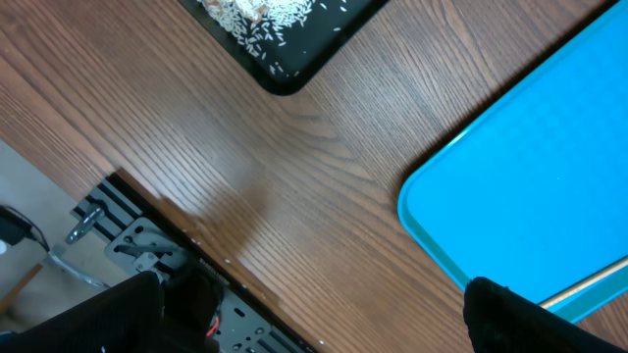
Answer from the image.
Depth estimate for the black tray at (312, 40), please. Roughly is fine. Reply in plain English. About 30cm from the camera.
is it lined up with the black tray within 4cm or not No.
